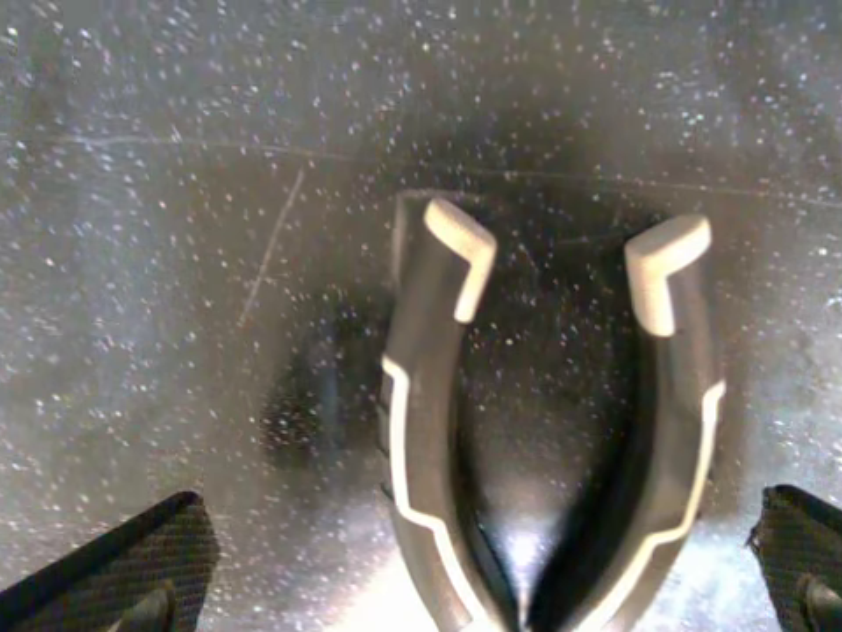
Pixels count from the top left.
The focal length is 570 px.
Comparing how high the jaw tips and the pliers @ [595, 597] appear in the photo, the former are higher.
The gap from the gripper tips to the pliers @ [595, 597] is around 1.0 in.
